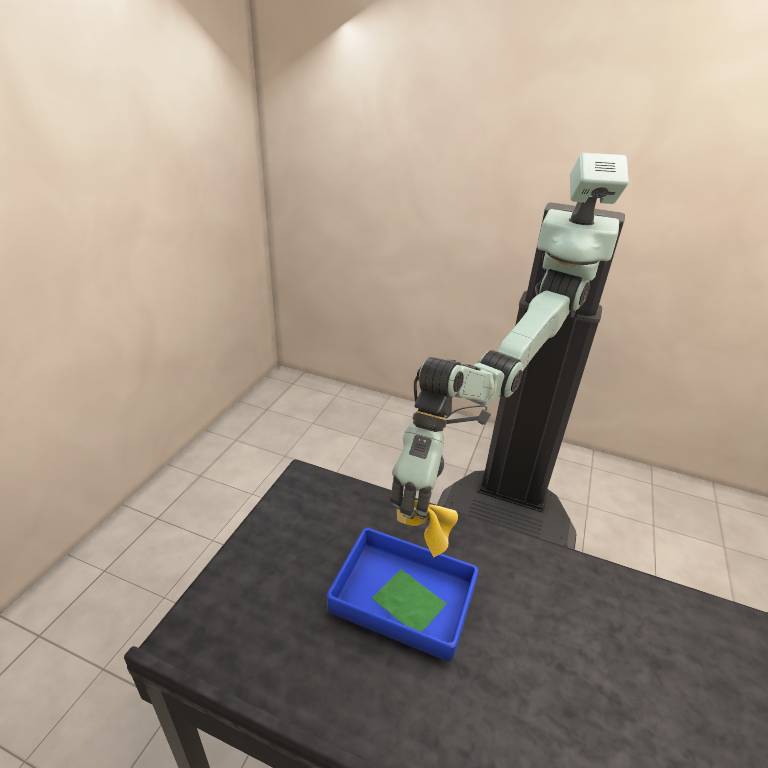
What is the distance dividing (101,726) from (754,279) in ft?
9.580

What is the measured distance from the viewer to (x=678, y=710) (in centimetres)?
105.8

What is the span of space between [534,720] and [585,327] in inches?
44.70

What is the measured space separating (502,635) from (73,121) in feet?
6.617

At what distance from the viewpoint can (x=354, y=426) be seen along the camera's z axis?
2.969 m

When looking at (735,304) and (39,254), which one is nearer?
(39,254)

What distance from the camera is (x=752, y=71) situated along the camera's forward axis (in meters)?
1.864

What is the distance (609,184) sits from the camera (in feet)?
4.286

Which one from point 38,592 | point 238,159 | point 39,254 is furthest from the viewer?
point 238,159

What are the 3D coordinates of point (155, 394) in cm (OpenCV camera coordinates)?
(-106.2, 4.9, 244.2)

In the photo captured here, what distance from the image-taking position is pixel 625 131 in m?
2.096

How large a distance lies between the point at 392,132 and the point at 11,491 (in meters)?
2.141

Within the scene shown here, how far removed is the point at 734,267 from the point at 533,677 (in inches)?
76.08

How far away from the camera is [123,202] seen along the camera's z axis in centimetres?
201.2

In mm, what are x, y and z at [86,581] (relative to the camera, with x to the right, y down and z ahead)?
(-1180, 783, 2083)

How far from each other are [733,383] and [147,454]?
276.2 cm

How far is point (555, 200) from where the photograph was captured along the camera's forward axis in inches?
91.42

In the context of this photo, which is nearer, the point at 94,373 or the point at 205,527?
the point at 94,373

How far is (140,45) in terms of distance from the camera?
1912 mm

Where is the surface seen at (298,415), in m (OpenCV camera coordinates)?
(-0.493, 0.182, 3.029)

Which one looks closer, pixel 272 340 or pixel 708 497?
pixel 708 497

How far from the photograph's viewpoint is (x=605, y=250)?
141.7 centimetres

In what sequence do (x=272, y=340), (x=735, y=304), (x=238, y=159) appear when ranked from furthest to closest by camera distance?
1. (x=272, y=340)
2. (x=238, y=159)
3. (x=735, y=304)
